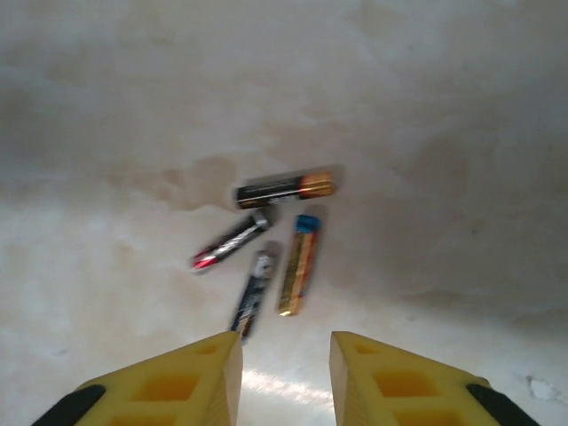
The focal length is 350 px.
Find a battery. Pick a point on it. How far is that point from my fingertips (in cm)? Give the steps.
Where the fingertips would meet: at (286, 348), depth ≈ 9.3 cm
Battery: at (304, 241), depth ≈ 14.5 cm
Ahead = object depth - fingertip depth = 14.5 - 9.3 = 5.2 cm
Right of the fingertips ≈ 0.8 cm
Down from the fingertips ≈ -2.5 cm
Total distance = sqrt(ahead^2 + right^2 + down^2) = sqrt(5.2^2 + 0.8^2 + (-2.5)^2) = 5.8 cm
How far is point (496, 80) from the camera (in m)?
0.13
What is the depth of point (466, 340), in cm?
13.2
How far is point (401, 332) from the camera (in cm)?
14.0
